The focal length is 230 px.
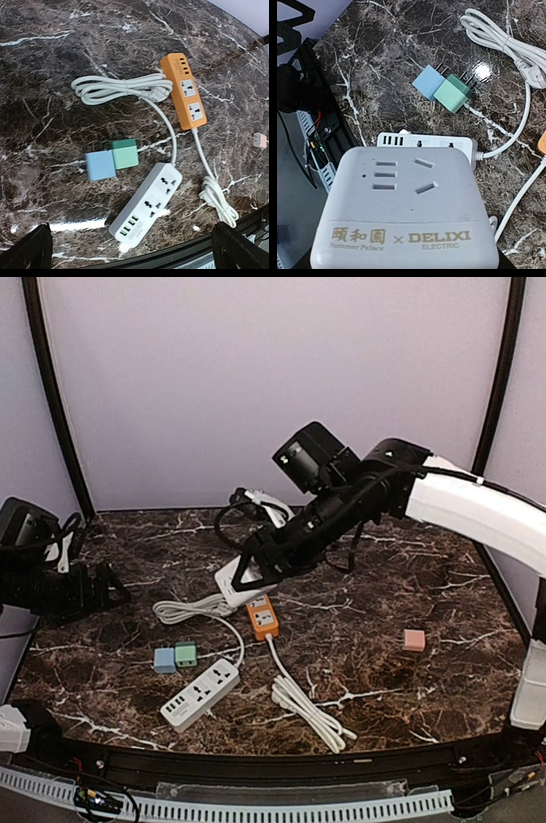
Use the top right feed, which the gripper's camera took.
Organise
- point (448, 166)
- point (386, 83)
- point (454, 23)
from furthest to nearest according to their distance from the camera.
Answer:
point (386, 83) > point (454, 23) > point (448, 166)

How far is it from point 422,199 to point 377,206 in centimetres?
1.4

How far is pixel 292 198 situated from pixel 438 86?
460 mm

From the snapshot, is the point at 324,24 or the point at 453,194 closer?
the point at 453,194

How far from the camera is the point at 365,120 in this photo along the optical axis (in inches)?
17.26

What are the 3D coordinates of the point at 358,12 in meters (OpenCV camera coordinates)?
(-0.125, -0.287, 0.487)

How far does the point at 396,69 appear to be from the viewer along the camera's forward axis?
416 millimetres

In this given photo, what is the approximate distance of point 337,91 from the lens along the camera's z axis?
487 millimetres

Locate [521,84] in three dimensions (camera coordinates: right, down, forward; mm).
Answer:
(161, -71, 309)

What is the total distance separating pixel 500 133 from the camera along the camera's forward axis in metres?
0.319

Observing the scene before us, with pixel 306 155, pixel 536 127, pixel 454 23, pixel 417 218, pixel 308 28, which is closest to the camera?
pixel 417 218

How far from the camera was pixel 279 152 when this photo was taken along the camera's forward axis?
578 mm

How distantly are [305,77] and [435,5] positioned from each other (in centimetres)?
35.6

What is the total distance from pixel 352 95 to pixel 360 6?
0.738 ft

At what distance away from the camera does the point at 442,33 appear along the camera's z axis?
1.240ft

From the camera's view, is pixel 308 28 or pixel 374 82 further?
pixel 308 28

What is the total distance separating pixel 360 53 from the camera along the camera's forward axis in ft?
1.528

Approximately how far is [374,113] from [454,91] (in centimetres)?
16.4

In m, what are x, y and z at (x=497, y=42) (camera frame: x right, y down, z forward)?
(0.124, -0.131, 0.301)

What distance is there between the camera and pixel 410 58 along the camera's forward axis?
1.325 feet

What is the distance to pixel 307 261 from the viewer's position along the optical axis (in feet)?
0.209

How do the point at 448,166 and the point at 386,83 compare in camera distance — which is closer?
the point at 448,166

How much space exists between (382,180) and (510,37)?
301 millimetres
